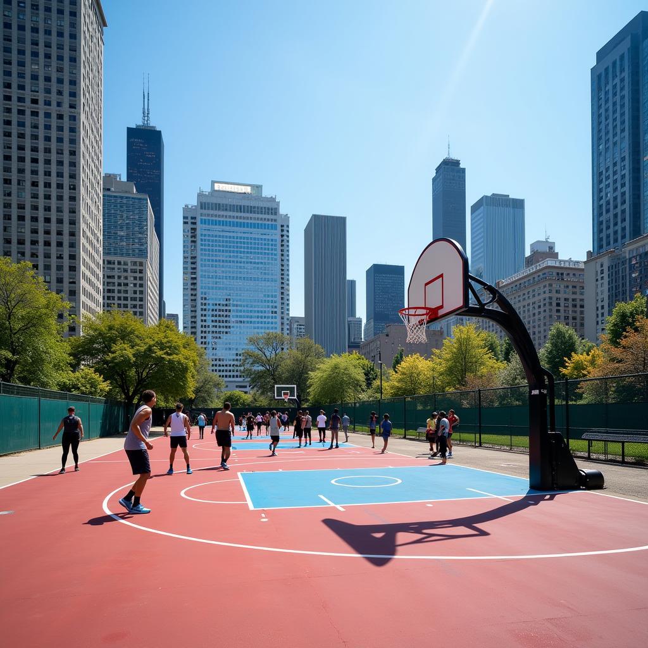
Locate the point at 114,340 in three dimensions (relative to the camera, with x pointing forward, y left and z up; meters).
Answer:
(49.06, 18.89, -1.46)

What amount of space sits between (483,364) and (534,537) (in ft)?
162

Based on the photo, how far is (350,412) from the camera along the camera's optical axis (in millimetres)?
51938

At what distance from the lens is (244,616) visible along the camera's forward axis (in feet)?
16.9

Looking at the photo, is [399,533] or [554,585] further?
[399,533]

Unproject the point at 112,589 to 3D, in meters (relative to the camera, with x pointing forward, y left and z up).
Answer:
(5.93, 2.30, -2.90)

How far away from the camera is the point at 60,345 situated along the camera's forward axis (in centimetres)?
4512

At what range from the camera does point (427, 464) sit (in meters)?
18.6

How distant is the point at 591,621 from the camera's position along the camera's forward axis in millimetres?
5062

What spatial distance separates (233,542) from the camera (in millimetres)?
7859

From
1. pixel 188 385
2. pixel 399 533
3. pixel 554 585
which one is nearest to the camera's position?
pixel 554 585

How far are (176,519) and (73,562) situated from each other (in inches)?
104

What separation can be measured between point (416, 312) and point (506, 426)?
12.6 m

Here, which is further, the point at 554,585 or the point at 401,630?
the point at 554,585

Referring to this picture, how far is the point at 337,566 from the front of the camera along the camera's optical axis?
22.0 feet

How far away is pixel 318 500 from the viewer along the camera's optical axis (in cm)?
1143

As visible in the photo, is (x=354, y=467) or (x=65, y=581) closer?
(x=65, y=581)

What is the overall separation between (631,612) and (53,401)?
2583cm

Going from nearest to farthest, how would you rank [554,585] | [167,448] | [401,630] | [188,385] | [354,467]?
1. [401,630]
2. [554,585]
3. [354,467]
4. [167,448]
5. [188,385]

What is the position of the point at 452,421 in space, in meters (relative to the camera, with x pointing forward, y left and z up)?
(21.56, -5.09, -3.88)

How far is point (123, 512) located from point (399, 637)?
6941mm

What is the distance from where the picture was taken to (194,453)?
24047 mm

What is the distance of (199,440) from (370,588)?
3074cm
